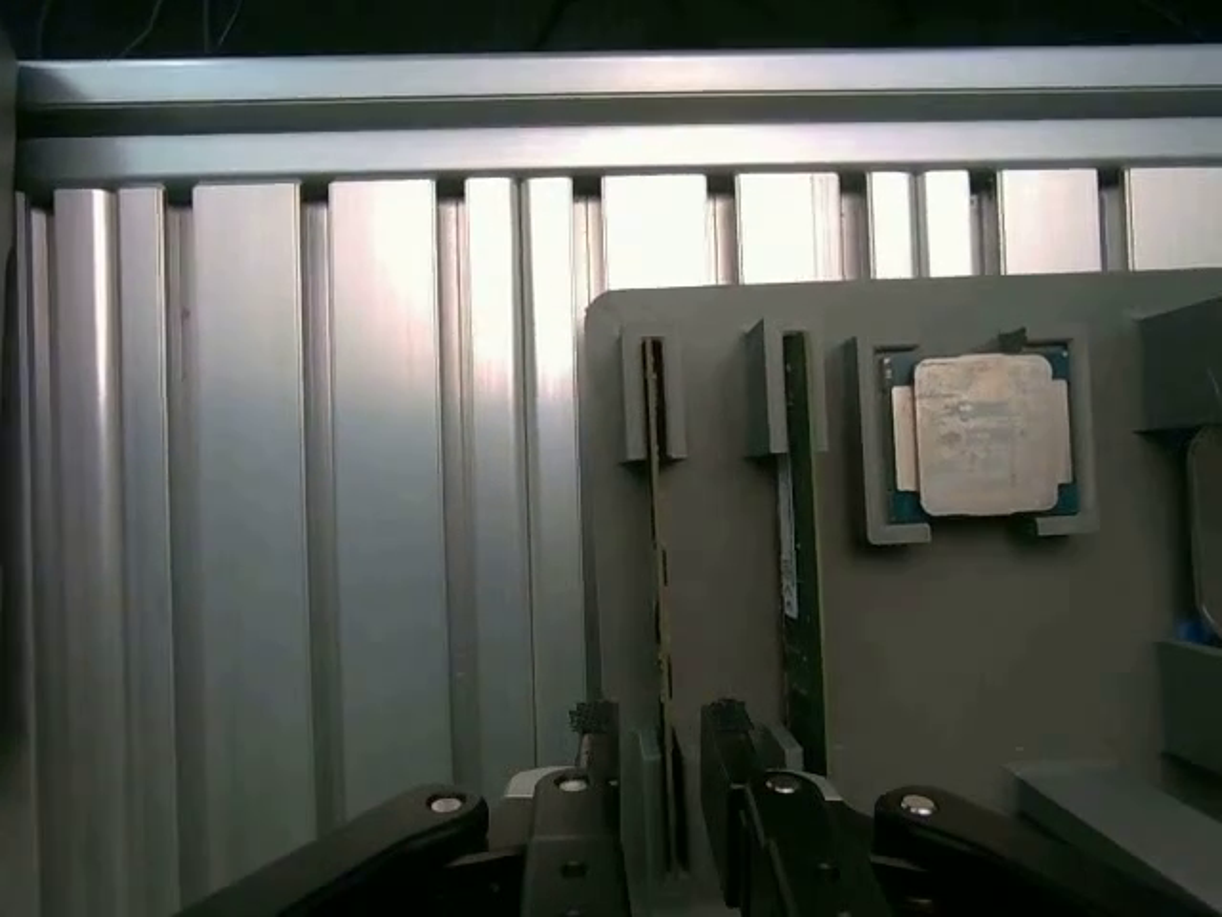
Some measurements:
Question: Find the true width of the square silver processor at 984,438.
Options: 0.013 m | 0.048 m | 0.094 m | 0.025 m
Answer: 0.048 m

Question: Please compute the straight-line distance between the ribbed aluminium table at 287,478 and the grey holder plate at 726,478.
Options: 0.372 m | 0.074 m | 0.127 m | 0.217 m
Answer: 0.127 m

